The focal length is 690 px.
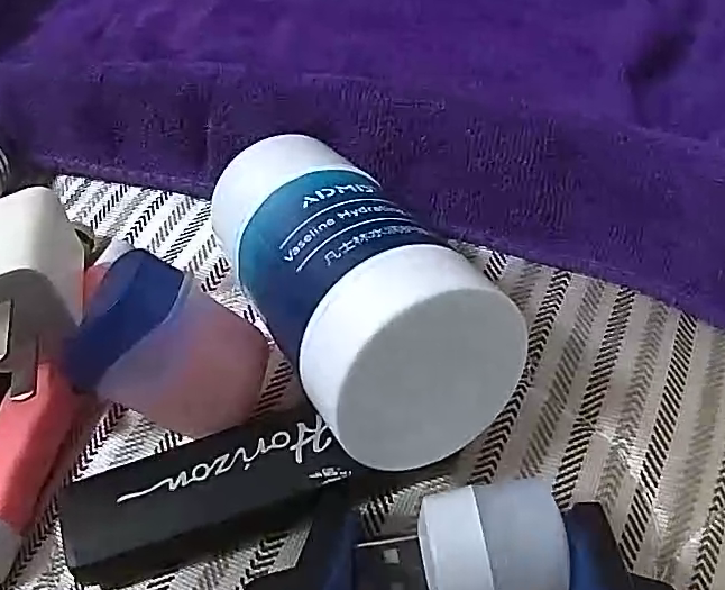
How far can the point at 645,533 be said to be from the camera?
116 millimetres

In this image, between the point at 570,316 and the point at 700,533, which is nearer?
the point at 700,533

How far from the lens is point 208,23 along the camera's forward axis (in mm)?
248

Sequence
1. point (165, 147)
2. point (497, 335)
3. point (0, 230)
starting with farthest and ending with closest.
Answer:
point (165, 147) → point (0, 230) → point (497, 335)

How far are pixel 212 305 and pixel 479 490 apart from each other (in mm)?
58

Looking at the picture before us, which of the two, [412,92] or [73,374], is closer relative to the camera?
[73,374]

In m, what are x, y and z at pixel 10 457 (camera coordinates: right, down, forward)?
(-0.074, 0.032, 0.128)

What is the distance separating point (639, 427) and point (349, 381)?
6.6 cm

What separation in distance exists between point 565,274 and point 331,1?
0.509 feet

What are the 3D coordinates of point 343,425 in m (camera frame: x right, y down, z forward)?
(-0.003, 0.020, 0.104)

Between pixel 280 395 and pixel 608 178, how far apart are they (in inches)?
3.31

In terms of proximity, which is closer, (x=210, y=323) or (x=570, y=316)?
(x=210, y=323)

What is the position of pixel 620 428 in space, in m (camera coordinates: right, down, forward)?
(0.052, 0.027, 0.130)

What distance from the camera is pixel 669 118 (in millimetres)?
185

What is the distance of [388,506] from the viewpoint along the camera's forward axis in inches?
4.93

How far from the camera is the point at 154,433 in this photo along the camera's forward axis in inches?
5.55

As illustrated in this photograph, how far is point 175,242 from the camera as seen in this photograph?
178 millimetres

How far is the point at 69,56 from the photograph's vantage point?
0.248 m

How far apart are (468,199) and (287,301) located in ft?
0.201

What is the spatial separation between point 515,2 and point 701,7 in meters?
0.072

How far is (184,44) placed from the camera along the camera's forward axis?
0.239m

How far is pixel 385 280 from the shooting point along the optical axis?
0.102 meters

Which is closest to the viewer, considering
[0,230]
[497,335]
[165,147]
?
[497,335]
